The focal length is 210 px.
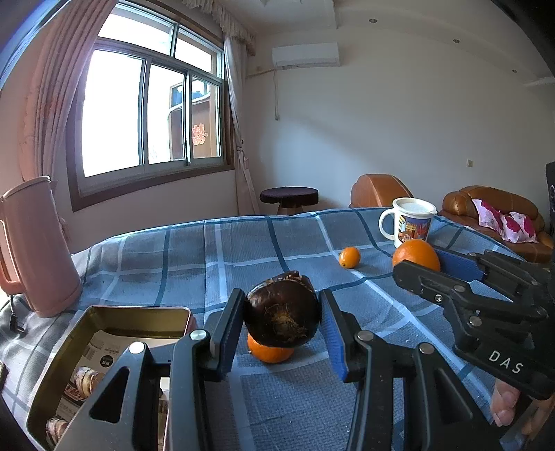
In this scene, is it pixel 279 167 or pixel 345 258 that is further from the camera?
pixel 279 167

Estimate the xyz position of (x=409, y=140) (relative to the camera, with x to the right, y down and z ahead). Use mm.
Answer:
(1515, -1152, 1963)

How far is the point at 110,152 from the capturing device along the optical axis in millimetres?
923

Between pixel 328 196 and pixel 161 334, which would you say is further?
pixel 328 196

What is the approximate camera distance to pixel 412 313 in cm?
21.2

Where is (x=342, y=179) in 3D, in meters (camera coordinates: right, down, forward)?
(0.749, -0.709, 2.378)

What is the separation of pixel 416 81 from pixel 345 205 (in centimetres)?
193.0

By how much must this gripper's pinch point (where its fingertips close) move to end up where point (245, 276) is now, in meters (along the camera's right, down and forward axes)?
(-0.052, 0.022, 0.188)

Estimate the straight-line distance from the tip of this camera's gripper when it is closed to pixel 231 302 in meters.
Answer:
0.038

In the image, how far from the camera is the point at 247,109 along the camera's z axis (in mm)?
2329

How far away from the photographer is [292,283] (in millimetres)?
110

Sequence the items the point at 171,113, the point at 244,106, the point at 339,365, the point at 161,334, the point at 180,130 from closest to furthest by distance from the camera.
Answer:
the point at 339,365 < the point at 161,334 < the point at 171,113 < the point at 180,130 < the point at 244,106

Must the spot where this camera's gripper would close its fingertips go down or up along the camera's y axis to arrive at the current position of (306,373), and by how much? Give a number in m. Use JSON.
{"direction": "down", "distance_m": 0.088}

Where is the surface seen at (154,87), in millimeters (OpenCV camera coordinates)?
(-960, -1159, 1109)

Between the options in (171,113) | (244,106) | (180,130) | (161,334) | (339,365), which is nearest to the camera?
(339,365)

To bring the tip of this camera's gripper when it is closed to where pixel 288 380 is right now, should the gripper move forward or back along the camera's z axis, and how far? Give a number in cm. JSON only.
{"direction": "forward", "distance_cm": 3.0}

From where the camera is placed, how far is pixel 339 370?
2.67 inches

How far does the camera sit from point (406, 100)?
1770 millimetres

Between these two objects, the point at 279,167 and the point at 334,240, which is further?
the point at 279,167

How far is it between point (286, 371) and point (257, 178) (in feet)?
8.711

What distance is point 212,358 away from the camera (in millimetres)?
69

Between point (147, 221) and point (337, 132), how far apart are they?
7.006ft

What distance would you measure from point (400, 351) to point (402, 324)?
176 mm

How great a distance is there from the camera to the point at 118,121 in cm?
91.6

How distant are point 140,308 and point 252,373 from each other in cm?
13.3

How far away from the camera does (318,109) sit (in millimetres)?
2133

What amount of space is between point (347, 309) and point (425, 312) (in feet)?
0.356
